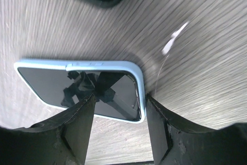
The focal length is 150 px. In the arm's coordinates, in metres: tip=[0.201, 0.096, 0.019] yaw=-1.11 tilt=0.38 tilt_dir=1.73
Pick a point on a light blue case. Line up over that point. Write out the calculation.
Light blue case: pixel (100, 64)
Where the gripper would land: (119, 99)
Offset right in the image ≈ -0.019 m
Offset up in the image ≈ 0.038 m
Image right, in the arm's axes = (cos(yaw), sin(yaw)) = (cos(-1.11), sin(-1.11)) = (0.445, -0.896)
Image up, in the arm's axes = (-sin(yaw), cos(yaw)) = (0.896, 0.445)
Move = offset right × image right + offset up × image up = -0.019 × (0.445, -0.896) + 0.038 × (0.896, 0.445) = (0.026, 0.034) m
Goal = tip + move = (0.201, 0.096) + (0.026, 0.034) = (0.227, 0.130) m
Distance to move = √(0.026² + 0.034²) = 0.043 m
Lined up already (within 0.02 m)? 0.043 ≥ 0.02, so no
